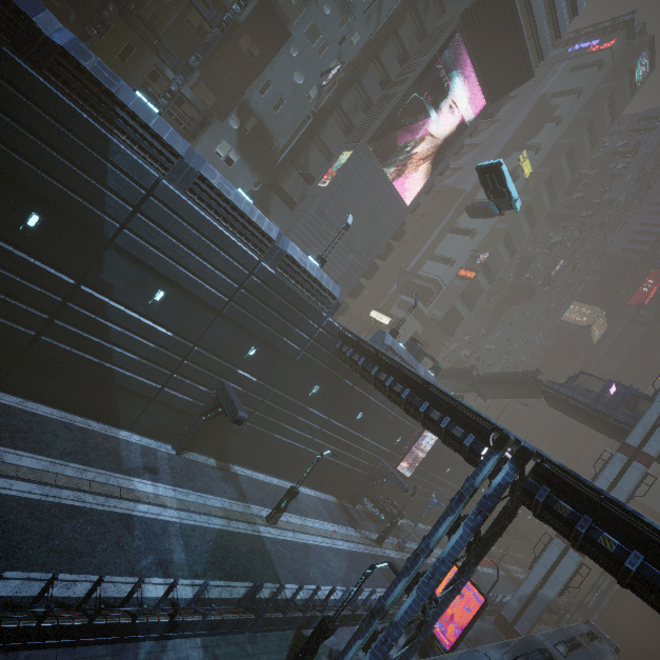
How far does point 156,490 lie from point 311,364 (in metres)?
11.3

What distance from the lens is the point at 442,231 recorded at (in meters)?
60.1

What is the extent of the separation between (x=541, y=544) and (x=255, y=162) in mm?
83704

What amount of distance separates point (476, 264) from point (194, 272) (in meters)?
49.8

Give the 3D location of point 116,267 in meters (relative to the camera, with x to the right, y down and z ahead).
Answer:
(-9.92, -2.88, 15.64)

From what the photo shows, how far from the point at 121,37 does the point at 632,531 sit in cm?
3569

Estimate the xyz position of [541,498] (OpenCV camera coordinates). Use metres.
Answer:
(7.46, 5.94, 11.86)

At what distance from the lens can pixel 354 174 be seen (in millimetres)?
31922

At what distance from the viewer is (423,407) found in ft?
54.0

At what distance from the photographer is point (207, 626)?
11.4m

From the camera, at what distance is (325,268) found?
34.0m

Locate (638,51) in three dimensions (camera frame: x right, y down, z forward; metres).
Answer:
(51.54, -46.59, 56.59)

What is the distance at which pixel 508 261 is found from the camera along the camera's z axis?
58.7m

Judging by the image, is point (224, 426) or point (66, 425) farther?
point (224, 426)

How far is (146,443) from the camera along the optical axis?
736 inches

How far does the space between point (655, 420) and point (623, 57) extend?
216 ft

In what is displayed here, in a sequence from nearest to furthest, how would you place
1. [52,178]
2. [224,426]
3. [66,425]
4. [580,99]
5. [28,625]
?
[28,625], [52,178], [66,425], [224,426], [580,99]

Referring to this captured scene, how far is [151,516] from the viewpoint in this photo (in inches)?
570

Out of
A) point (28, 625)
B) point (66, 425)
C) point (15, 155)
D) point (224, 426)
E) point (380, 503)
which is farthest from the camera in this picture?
point (380, 503)

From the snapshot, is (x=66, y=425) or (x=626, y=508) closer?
(x=626, y=508)

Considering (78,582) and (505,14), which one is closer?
(78,582)

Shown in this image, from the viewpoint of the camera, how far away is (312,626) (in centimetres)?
1485

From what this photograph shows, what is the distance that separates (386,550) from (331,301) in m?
20.9
